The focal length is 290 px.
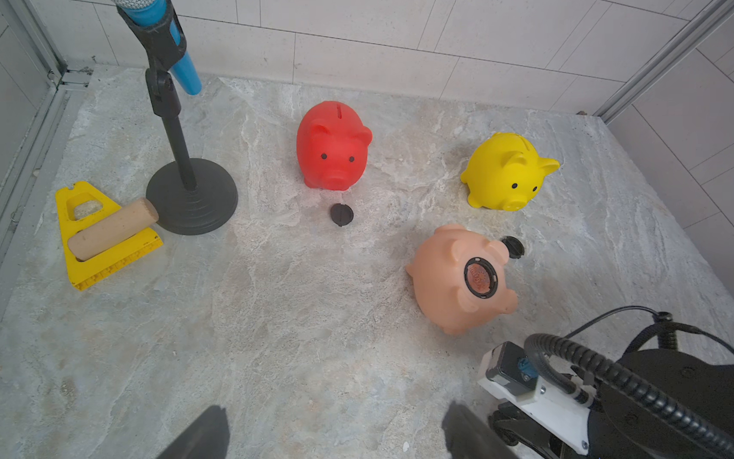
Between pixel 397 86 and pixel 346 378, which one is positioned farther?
pixel 397 86

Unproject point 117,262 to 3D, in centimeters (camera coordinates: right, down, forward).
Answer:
(-28.0, 3.4, 29.7)

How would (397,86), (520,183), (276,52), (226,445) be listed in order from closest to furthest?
(226,445) < (520,183) < (276,52) < (397,86)

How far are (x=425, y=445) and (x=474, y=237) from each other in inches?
8.68

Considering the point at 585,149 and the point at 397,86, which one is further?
the point at 585,149

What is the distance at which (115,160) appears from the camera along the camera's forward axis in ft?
1.195

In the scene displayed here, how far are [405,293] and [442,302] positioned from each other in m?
0.059

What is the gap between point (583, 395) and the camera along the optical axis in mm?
247

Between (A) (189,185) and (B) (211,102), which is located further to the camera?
(B) (211,102)

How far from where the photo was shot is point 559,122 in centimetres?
72.2

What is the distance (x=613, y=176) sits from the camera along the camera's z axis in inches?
26.33

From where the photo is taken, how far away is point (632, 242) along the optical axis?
577 millimetres

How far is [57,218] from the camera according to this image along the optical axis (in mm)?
309

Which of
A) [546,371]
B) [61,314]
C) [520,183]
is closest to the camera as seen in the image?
[546,371]

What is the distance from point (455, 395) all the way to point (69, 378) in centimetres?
40.2

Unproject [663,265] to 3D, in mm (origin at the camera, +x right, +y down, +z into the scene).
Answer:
(522, 62, 567)

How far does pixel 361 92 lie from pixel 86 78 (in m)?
0.454

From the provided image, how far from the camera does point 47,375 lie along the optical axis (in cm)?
23.5

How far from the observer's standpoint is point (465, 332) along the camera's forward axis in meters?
0.384

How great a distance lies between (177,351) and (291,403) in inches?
5.11

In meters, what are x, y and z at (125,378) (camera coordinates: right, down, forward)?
(-0.237, 0.136, 0.252)

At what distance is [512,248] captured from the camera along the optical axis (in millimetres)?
480

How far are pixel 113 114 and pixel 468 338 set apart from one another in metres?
0.579
